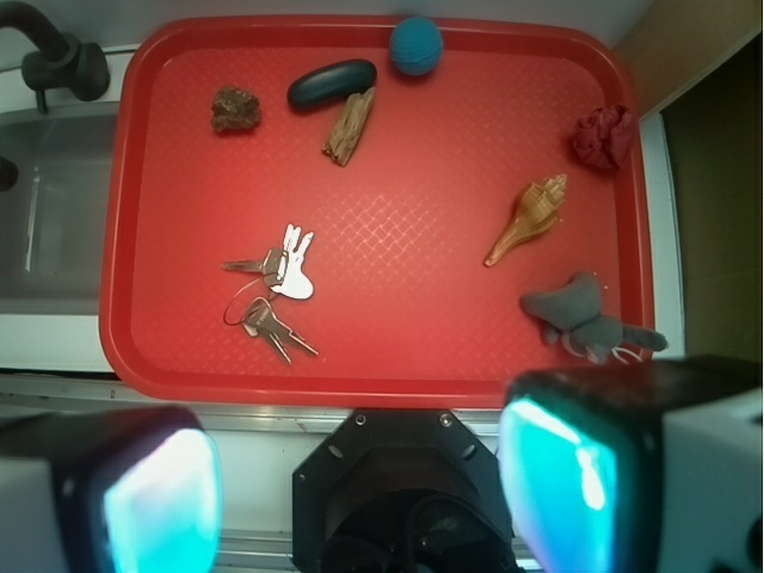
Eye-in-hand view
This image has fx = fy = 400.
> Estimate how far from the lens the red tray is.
0.299 metres.
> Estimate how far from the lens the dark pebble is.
0.301 metres.
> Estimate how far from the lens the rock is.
0.301 metres.
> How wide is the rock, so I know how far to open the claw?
0.038 metres.
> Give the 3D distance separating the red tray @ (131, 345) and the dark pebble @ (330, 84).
0.255 metres.
